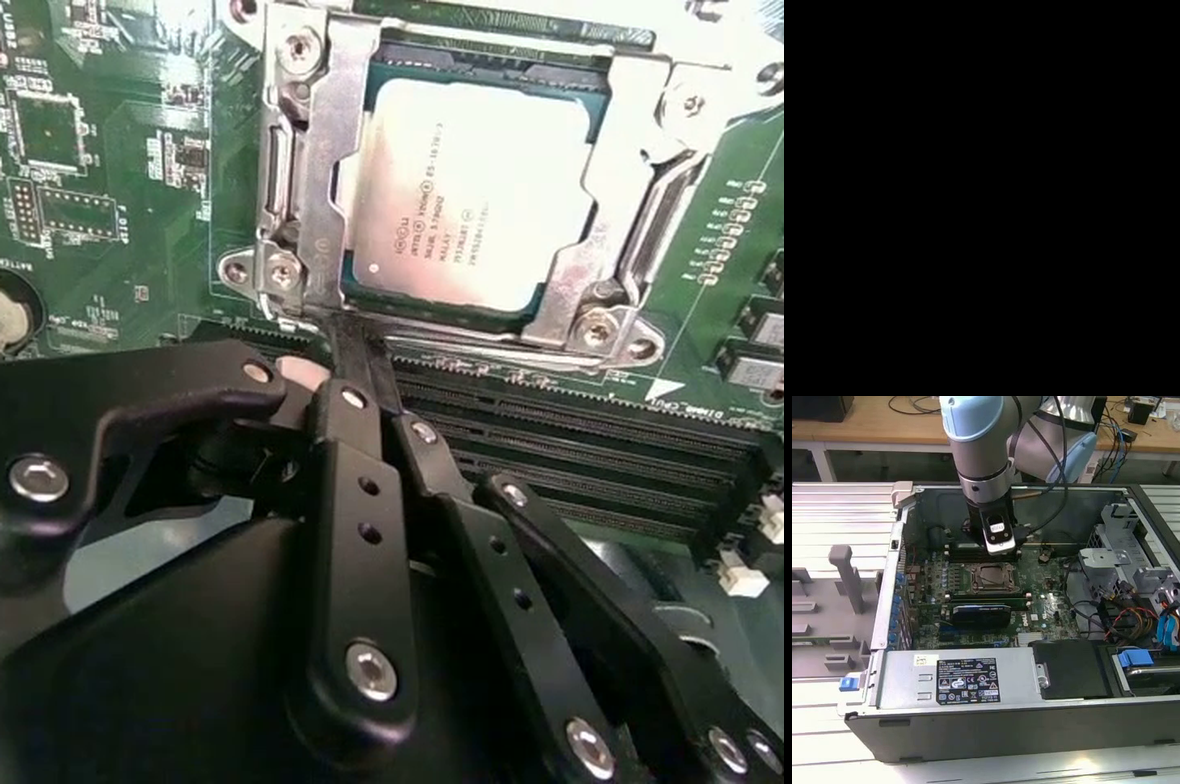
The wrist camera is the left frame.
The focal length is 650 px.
Query: Range to the cpu @ (477, 181)? Report lengths in cm.
Result: 12.5cm.
Query: Width of the cpu @ (477, 181) please. Report lengths in cm.
Result: 4.6cm.
